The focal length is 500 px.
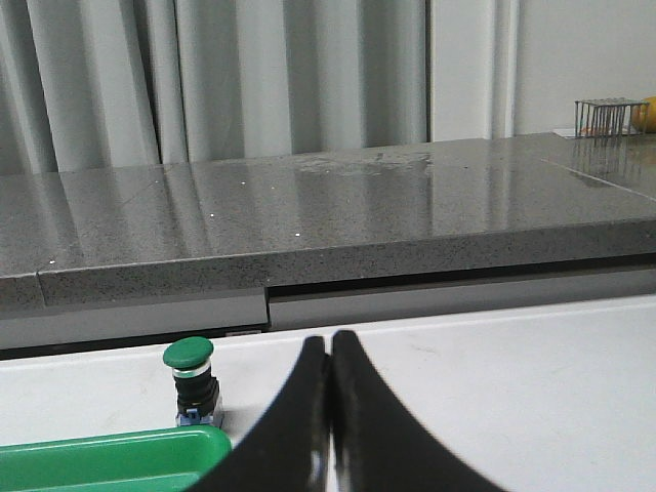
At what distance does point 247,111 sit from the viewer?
1148 millimetres

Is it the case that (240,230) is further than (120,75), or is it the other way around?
(120,75)

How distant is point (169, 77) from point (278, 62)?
229 mm

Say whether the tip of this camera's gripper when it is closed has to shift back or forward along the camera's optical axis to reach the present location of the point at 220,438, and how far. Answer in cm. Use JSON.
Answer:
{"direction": "forward", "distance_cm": 26.0}

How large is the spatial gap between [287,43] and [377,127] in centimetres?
27.6

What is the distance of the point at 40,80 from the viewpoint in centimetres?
106.6

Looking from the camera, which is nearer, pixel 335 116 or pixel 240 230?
pixel 240 230

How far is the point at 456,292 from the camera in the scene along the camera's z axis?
577 millimetres

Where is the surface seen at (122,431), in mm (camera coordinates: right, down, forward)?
(-170, 165, 427)

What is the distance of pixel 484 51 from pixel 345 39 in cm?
30.0

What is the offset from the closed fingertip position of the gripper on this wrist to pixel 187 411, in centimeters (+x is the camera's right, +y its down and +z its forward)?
(-11.1, 10.7, 28.1)

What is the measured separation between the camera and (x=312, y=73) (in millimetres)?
1132

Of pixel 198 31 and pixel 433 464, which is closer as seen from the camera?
pixel 433 464

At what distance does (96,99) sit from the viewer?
1092mm

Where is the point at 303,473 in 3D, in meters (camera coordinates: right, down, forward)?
(-0.003, 0.030, 0.064)

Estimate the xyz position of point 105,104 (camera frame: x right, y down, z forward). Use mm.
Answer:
(-466, -276, 1078)

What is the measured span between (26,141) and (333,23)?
70.6cm

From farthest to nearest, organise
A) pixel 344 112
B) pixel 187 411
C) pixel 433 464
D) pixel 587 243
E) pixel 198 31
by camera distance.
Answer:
pixel 344 112
pixel 198 31
pixel 587 243
pixel 187 411
pixel 433 464

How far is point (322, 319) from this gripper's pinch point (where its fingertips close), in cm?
46.1

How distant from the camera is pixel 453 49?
3.607ft

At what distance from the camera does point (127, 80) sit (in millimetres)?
1053

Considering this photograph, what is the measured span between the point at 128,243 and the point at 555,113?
0.976m

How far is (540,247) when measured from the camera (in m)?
0.546

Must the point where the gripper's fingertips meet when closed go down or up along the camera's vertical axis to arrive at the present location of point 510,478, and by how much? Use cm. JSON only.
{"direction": "down", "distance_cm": 13.7}

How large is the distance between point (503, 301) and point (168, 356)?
381 millimetres

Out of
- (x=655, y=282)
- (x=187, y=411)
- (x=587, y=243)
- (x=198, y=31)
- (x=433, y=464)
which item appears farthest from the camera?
(x=198, y=31)

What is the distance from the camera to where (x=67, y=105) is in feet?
3.535
